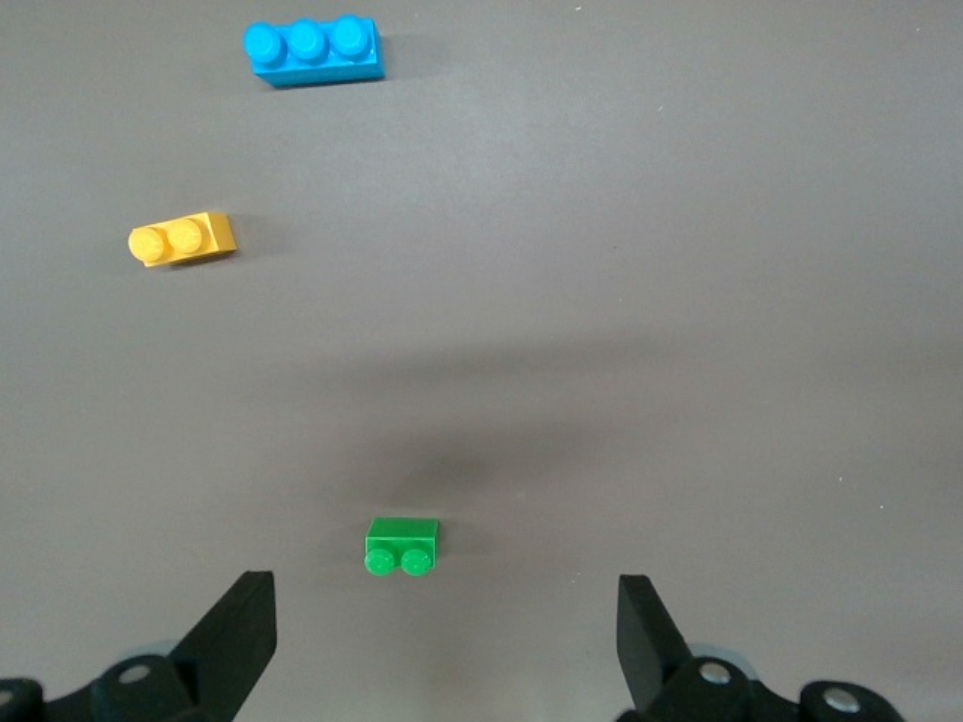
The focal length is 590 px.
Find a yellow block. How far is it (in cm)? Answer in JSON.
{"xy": [202, 233], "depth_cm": 45.9}
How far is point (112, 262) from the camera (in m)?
0.507
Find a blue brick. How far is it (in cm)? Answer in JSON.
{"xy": [306, 51], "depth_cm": 42.1}
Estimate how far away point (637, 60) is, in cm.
47.1
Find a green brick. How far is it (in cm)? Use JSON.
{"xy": [396, 542], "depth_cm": 53.4}
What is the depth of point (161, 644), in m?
0.609
